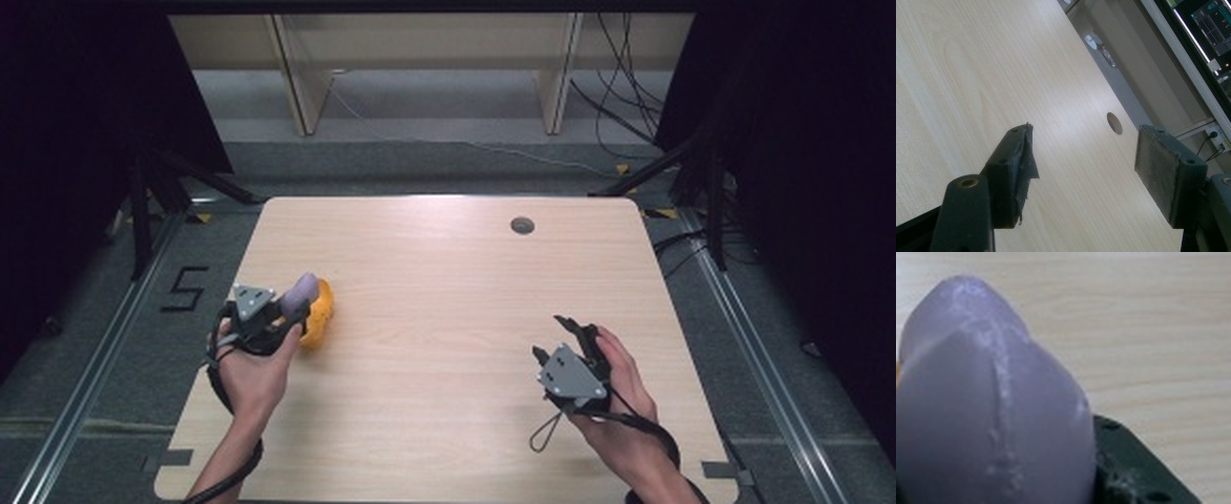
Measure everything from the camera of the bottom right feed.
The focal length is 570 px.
Input: In the actual world, the surface at <928, 419> is how far from the surface at <1014, 375>?
Output: 0.014 m.
Input: In the actual world, the surface at <1201, 416> is how far from the surface at <1087, 365>?
Output: 0.059 m.
Input: In the actual world, the surface at <1071, 271> is how far from the surface at <998, 419>?
Output: 0.298 m.
Input: Check which of the surface at <1071, 271> and the surface at <1014, 375> is farther from the camera.
Output: The surface at <1071, 271>.
Input: Check which of the surface at <1159, 260> and the surface at <928, 419> is farther from the camera.
Output: The surface at <1159, 260>.
Input: The surface at <998, 419> closer than the surface at <1087, 365>? Return a boolean.
Output: True
